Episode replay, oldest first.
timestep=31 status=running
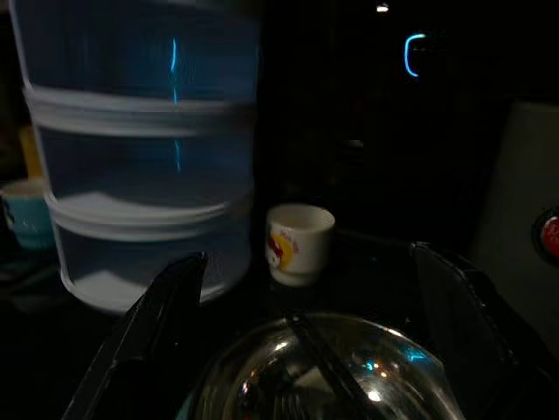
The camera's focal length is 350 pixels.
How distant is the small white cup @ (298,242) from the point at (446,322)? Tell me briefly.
34.1 cm or so.
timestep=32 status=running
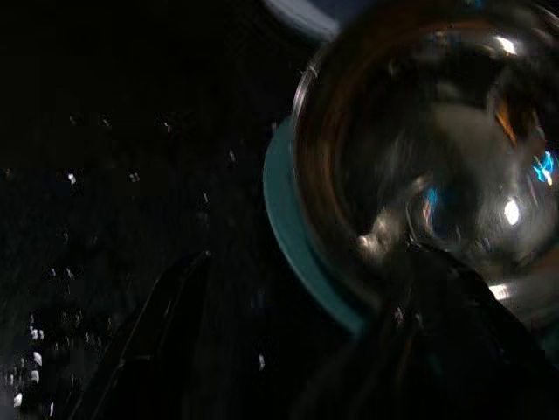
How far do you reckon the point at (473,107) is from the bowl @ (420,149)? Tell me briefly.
approx 3.5 cm
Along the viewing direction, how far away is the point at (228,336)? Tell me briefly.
It's roughly 16.1 cm from the lens.
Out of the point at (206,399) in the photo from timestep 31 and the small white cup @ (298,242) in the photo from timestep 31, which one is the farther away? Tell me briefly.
My answer is the small white cup @ (298,242) in the photo from timestep 31.
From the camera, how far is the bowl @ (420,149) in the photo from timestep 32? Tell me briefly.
Its depth is about 19.0 cm.
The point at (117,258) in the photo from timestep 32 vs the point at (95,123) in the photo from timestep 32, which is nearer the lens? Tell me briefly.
The point at (117,258) in the photo from timestep 32, I think.
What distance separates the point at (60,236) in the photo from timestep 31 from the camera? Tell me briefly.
Roughly 38.3 cm from the viewpoint.
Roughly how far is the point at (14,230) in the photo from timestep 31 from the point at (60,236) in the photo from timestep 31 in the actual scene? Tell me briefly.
Best guess: 15.1 cm.
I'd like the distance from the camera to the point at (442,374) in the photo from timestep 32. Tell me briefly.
Roughly 8.4 cm from the viewpoint.
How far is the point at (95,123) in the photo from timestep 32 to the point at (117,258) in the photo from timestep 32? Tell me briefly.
Looks like 9.3 cm.
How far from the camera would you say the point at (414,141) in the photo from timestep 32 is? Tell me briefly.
19.1 cm, roughly.
